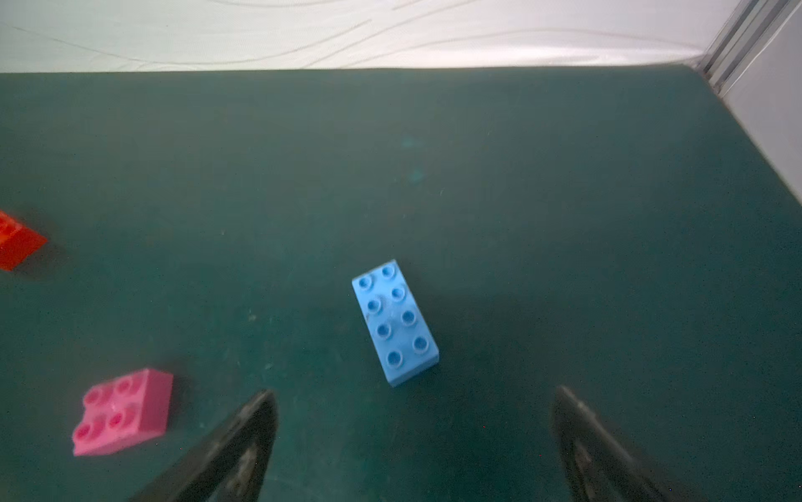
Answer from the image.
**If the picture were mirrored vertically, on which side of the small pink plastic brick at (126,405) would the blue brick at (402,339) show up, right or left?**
right

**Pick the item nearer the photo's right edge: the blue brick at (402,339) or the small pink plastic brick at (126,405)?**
the blue brick

